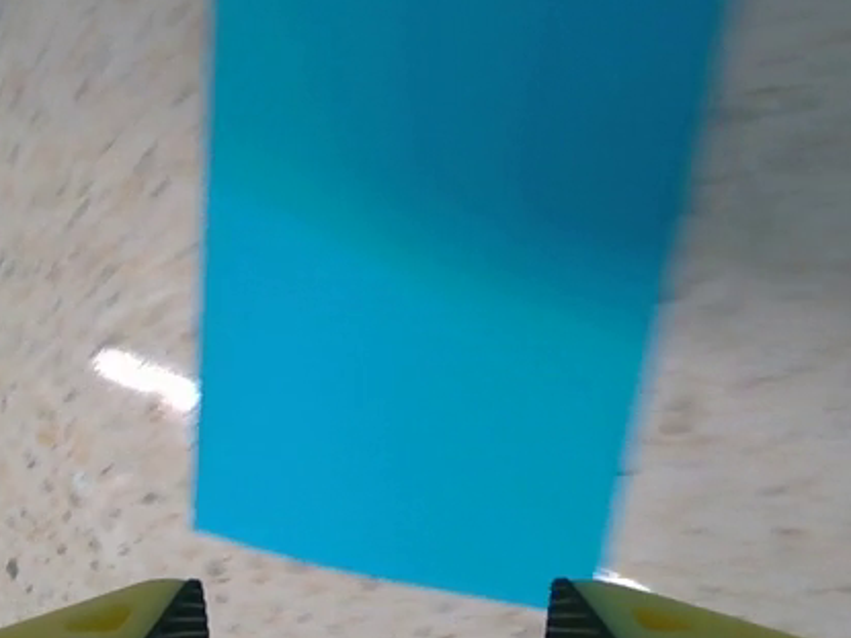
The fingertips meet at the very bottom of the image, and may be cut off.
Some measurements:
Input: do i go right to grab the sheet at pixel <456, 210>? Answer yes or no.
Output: yes
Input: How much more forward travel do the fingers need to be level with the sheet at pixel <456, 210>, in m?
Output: 0.086
